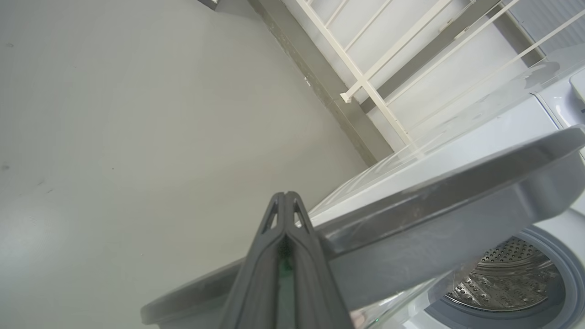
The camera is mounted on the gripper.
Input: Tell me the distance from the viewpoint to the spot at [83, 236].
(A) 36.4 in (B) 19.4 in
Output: (B) 19.4 in
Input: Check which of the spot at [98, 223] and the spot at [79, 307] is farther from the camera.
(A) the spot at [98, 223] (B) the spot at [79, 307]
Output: (A) the spot at [98, 223]
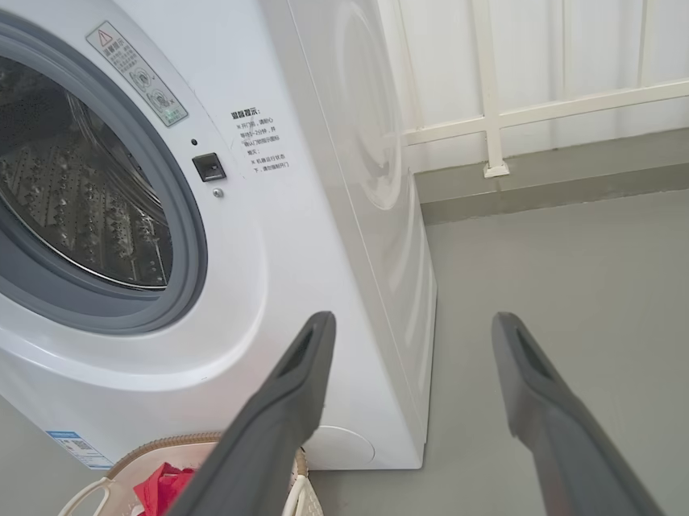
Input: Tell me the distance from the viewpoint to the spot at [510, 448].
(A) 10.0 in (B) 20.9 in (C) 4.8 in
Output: (B) 20.9 in
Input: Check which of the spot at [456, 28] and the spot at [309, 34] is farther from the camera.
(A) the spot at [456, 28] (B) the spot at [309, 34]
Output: (A) the spot at [456, 28]
